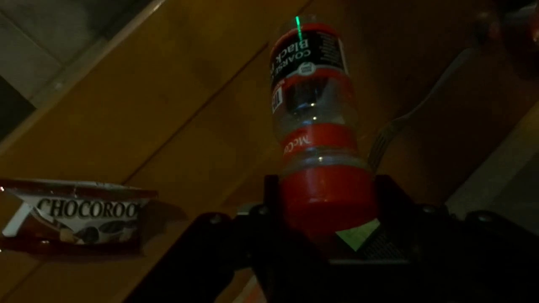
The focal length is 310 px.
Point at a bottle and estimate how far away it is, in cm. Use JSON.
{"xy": [326, 185], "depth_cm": 14.6}
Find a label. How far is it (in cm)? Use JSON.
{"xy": [308, 49], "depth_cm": 19.0}
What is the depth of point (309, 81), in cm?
18.0
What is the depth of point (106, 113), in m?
0.257
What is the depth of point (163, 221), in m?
0.298
